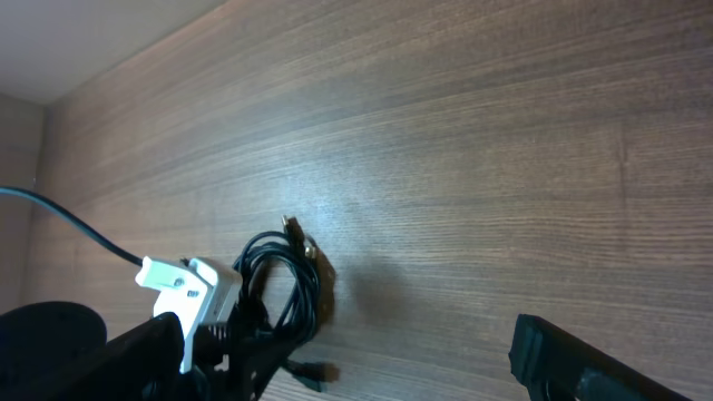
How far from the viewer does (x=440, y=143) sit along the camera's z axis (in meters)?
0.326

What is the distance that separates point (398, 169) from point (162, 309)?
8.95 inches

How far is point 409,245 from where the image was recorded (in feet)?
1.078

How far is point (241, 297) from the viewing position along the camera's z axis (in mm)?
395

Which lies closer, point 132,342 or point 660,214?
point 132,342

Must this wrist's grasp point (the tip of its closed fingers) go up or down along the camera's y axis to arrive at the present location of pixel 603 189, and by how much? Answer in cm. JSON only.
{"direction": "up", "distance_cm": 4.2}

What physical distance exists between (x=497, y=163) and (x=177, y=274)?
0.260 m

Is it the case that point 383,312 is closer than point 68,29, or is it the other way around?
point 383,312

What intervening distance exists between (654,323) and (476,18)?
0.273 meters

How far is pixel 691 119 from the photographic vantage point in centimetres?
23.5

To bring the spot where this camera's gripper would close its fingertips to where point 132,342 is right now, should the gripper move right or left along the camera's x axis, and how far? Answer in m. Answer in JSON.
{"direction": "left", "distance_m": 0.045}

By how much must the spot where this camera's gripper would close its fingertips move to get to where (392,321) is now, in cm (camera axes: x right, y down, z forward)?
(3.6, 7.6, 23.3)

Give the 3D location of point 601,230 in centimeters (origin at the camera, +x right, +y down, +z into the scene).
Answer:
(17.6, 2.2, 25.3)

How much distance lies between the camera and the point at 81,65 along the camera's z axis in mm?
697

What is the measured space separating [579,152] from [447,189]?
4.06 inches

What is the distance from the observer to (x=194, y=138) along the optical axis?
0.527 meters

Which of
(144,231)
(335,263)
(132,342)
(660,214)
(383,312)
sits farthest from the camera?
(144,231)

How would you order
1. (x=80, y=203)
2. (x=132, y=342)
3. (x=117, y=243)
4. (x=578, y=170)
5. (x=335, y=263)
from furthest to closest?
(x=80, y=203) → (x=117, y=243) → (x=335, y=263) → (x=578, y=170) → (x=132, y=342)

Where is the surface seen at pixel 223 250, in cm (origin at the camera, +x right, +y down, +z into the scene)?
(-16.6, 6.5, 46.2)

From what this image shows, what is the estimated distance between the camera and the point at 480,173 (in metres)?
0.303

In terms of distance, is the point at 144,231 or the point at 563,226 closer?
the point at 563,226

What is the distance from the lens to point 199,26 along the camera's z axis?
560 mm

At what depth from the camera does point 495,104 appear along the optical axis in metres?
0.304

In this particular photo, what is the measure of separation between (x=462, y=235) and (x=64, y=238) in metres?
0.795

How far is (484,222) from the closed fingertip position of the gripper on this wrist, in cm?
23.0

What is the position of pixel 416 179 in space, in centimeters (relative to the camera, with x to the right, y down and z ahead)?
(5.8, -1.8, 33.4)
